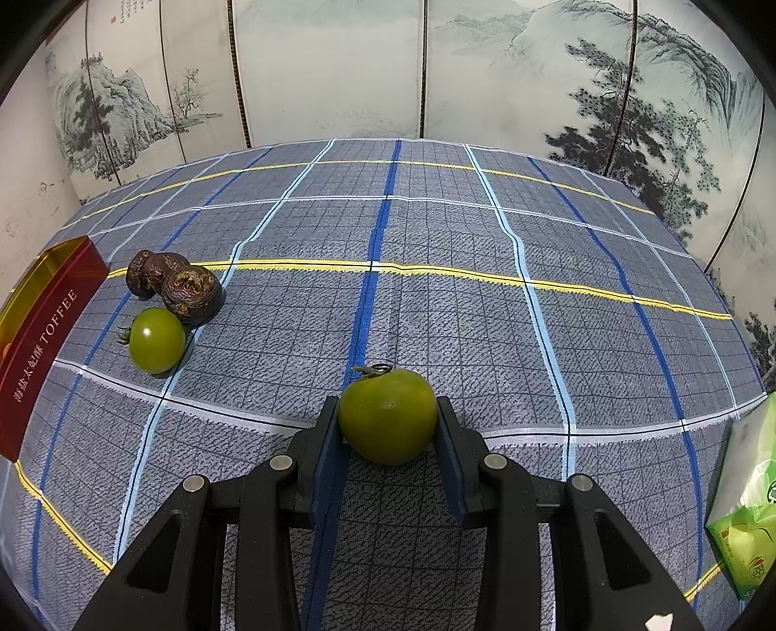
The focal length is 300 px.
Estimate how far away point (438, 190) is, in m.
0.268
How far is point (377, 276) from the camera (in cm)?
18.3
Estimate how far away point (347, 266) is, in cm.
19.0
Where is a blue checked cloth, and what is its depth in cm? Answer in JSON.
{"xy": [437, 243], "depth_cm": 20.7}
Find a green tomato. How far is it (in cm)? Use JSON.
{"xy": [387, 415], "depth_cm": 9.6}
